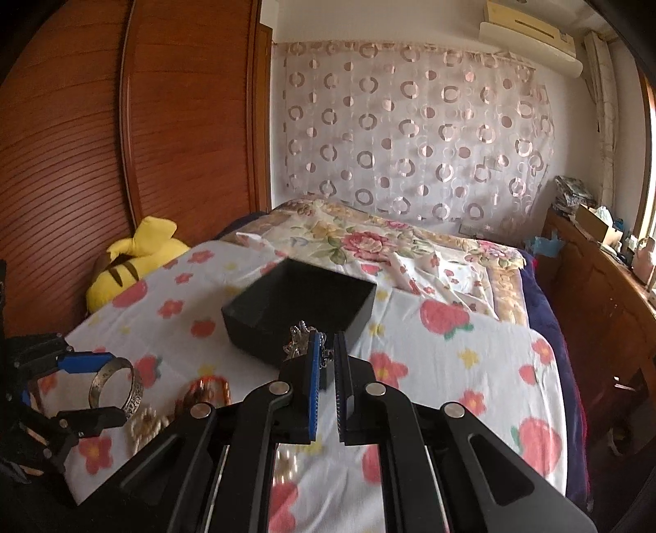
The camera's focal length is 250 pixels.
I need to know: is point (472, 216) nearer the camera than point (217, 435) is? True or false? -> False.
Which one is farther, camera-wise: point (507, 359) or point (282, 215)? Use a full sentence. -> Depth comparison of point (507, 359) and point (282, 215): the farther is point (282, 215).
Can you tell how far point (194, 365) is from the camera? Use a full sentence. -> The estimated depth of point (194, 365) from the camera is 245 millimetres.
How much distance separates the camera from point (335, 283)? Use a full sentence. -> In this image, the depth of point (335, 283) is roughly 310 millimetres.
How far apart, point to point, are point (335, 283) and point (472, 216)? Use a full sentence. -> In the real scene, point (335, 283) and point (472, 216) are separated by 1891 millimetres, point to point.
What is the distance between the camera and point (266, 130)? Use a full sentence. -> Point (266, 130) sits 1945 millimetres from the camera.
Based on this photo, what's the distance between point (507, 359) and point (194, 365)? Use a full sentence. -> The distance of point (507, 359) from point (194, 365) is about 381 millimetres.
